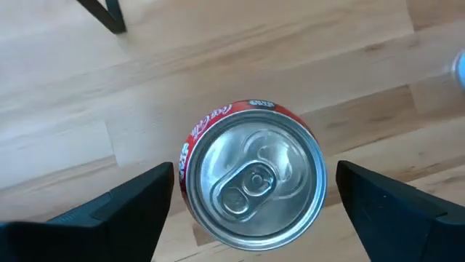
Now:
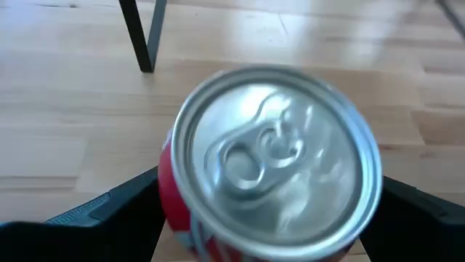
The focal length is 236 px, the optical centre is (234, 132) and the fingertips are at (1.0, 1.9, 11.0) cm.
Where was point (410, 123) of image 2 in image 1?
[402, 10]
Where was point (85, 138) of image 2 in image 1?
[101, 121]
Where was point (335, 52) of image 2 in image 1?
out of view
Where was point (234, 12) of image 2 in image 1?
out of view
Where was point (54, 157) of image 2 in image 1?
[86, 145]
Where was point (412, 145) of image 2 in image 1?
[400, 36]
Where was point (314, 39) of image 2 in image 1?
out of view
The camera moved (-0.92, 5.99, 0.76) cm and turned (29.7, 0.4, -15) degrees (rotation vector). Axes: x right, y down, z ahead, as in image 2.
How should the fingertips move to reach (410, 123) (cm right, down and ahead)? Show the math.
Match in image 1: (402, 10)
Lens distortion: small
Without the rotation = (402, 10) rotated by (-29.7, -0.4, 15) degrees = (396, 183)
Shift in y = 183 - 123 = 60 px
Pixels from centre = 183 - 132 = 51 px
Depth = (focal length * move down - pixels from centre * move ahead) / shift = (236 * 5.99 - 51 * 0.76) / 60 = (1413.64 - 38.76) / 60 = 1374.88 / 60 = 22.9 cm
Right of the camera ≈ 17.4 cm
Down from the camera ≈ -0.9 cm
From the fingertips = (right, down, depth) - fingertips = (17.4, -0.9, 22.9) - (1.0, 1.9, 11.0) = (16.4, -2.8, 11.9) cm
Would closing now pinch that exact spot? no
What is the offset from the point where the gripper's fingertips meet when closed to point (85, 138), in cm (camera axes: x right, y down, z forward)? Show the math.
Match in image 1: (101, 121)
Lens distortion: small
Without the rotation = (101, 121) rotated by (-29.7, -0.4, 15) degrees = (80, 211)
Shift in y = 211 - 138 = 73 px
Pixels from centre = 211 - 132 = 79 px
Depth = (focal length * move down - pixels from centre * move ahead) / shift = (236 * 5.99 - 79 * 0.76) / 73 = (1413.64 - 60.04) / 73 = 1353.6 / 73 = 18.5 cm
Right of the camera = (x - centre x) * depth / focal length = (85 - 234) * 18.5 / 236 = -11.7 cm
Down from the camera = (y - centre y) * depth / focal length = (138 - 132) * 18.5 / 236 = 0.5 cm
From the fingertips = (right, down, depth) - fingertips = (-11.7, 0.5, 18.5) - (1.0, 1.9, 11.0) = (-12.7, -1.4, 7.5) cm
Would closing now pinch that exact spot? no
